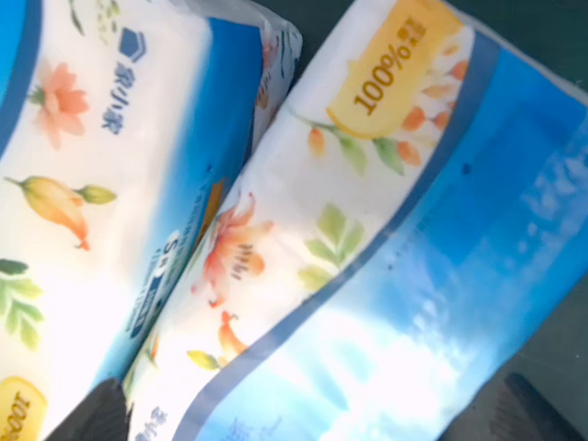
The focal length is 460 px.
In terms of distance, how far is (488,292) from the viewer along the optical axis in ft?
0.314

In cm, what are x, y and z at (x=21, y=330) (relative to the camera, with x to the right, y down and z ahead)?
(-6.8, 2.4, 11.9)

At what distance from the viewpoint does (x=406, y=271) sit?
0.320ft

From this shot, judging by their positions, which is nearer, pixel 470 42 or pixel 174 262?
pixel 470 42

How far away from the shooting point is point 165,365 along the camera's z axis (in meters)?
0.119

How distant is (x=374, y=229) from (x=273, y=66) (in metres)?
0.059

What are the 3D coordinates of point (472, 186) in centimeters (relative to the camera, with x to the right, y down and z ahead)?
(3.5, -0.7, 9.1)

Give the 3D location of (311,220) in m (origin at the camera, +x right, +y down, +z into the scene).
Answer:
(0.004, -0.001, 0.100)

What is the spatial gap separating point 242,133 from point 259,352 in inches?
2.00

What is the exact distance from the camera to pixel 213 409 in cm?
11.6

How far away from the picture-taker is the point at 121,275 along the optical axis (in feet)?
0.368

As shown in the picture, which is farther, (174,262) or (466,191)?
(174,262)

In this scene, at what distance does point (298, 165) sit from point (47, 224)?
0.061 metres

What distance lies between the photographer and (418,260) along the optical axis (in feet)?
0.317

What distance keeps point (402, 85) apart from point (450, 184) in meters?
0.020

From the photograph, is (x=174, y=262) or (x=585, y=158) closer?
(x=585, y=158)

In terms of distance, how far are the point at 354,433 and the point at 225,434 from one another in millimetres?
30

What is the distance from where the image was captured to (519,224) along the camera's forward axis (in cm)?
9.1

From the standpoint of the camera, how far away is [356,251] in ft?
0.324

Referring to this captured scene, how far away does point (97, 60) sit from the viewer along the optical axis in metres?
0.094

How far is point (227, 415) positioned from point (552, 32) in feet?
0.498
